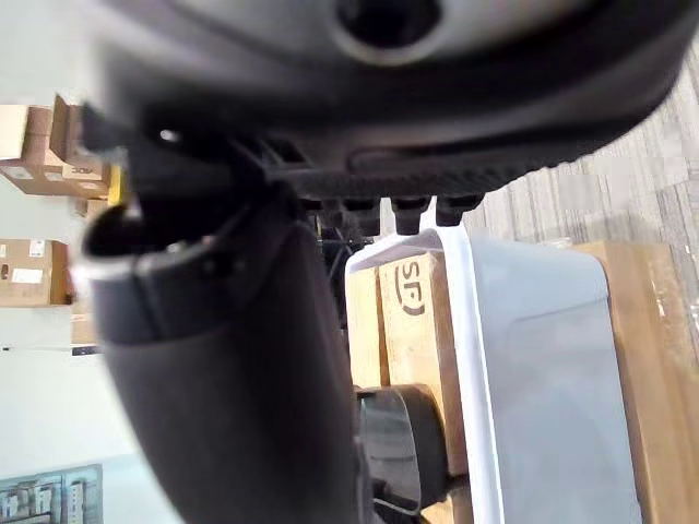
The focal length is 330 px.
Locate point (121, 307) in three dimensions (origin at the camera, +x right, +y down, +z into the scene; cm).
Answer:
(-3.0, 0.5, 4.2)

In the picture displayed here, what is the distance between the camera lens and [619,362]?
1.714ft

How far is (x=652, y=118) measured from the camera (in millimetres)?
597

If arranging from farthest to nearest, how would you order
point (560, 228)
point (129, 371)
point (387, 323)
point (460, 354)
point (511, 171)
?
point (560, 228) > point (387, 323) > point (460, 354) > point (511, 171) > point (129, 371)

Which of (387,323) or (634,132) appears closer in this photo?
(387,323)

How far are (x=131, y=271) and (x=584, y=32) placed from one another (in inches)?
2.50

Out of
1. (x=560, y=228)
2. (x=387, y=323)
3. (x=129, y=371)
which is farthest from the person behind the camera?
(x=560, y=228)

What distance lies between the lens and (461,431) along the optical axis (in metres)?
0.354

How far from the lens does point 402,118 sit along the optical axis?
49 millimetres

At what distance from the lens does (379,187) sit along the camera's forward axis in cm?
7.0

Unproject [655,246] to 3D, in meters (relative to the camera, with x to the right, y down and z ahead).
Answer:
(0.525, -0.038, 0.577)

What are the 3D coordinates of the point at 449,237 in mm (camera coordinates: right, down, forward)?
(99, -32, 352)

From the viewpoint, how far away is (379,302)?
46.1 centimetres

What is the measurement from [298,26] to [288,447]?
6.3 cm

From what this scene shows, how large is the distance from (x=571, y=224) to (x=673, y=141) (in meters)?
0.226

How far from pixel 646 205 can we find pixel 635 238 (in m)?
0.078

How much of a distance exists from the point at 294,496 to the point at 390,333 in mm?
383

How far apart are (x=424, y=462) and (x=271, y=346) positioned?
36.9 cm

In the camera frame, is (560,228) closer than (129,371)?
No

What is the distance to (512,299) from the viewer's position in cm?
40.4

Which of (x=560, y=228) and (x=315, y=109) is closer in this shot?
(x=315, y=109)

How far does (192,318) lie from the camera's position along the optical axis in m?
0.044

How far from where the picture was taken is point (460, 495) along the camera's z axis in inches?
13.84
